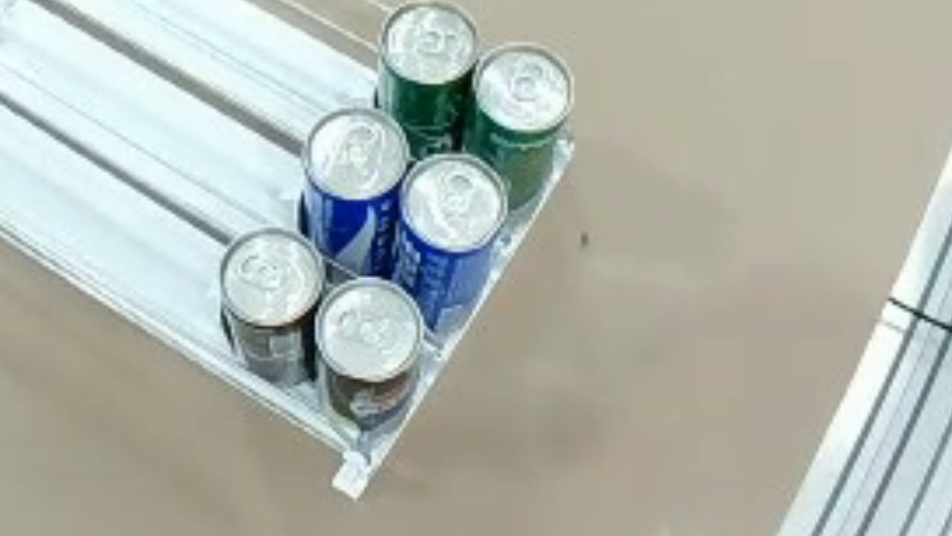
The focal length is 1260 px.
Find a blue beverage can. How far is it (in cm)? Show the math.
Location: (351, 155)
Endpoints: (306, 192), (393, 192)
Apparent span = 393 - 306 = 87 px
Real span: about 4.3 cm
Distance = focal length * real span / apparent span = 1260 * 4.3 / 87 = 62.3 cm
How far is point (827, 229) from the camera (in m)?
0.748
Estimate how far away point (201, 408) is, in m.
0.710
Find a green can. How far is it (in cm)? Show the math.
Location: (523, 85)
Endpoints: (472, 120), (562, 132)
Apparent span = sqrt((562 - 472)^2 + (132 - 120)^2) = 91 px
Real span: about 4.6 cm
Distance = focal length * real span / apparent span = 1260 * 4.6 / 91 = 63.7 cm
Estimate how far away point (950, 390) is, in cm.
83.8
